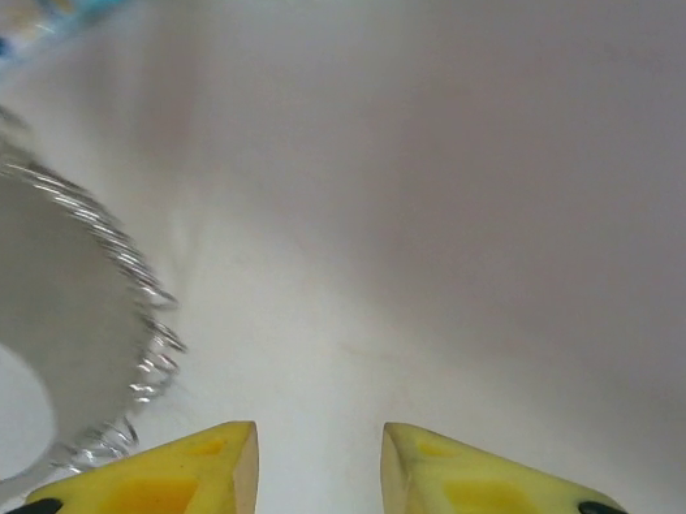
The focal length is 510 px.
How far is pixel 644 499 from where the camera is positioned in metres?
0.22

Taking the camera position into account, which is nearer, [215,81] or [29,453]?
[29,453]

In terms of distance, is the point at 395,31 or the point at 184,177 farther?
the point at 395,31

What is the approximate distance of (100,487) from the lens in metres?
0.07

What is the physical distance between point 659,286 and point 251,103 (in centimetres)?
25.7

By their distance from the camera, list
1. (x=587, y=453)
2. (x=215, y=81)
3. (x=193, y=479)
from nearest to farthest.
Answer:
(x=193, y=479) < (x=587, y=453) < (x=215, y=81)

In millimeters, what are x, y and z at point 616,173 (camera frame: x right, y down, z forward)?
(152, -46, 292)

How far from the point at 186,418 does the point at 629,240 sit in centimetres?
24.3

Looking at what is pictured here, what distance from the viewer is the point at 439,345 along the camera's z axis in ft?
0.83

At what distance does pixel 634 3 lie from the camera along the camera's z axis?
0.35 meters

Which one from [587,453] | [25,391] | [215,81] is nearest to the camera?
[587,453]

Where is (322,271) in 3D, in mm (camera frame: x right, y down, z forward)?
(-12, 8, 276)

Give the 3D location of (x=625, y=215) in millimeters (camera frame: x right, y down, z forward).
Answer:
(150, -22, 280)

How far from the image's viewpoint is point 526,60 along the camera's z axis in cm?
33.5

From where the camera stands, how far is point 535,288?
26.4cm

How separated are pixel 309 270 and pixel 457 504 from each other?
0.689ft

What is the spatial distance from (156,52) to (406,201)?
219mm

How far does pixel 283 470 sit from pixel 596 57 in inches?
12.18

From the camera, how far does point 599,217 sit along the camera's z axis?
0.919 ft

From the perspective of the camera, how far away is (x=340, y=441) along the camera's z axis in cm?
23.5

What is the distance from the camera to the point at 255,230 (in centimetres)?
29.0

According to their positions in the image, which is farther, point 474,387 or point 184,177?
point 184,177

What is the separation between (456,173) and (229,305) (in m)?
0.15
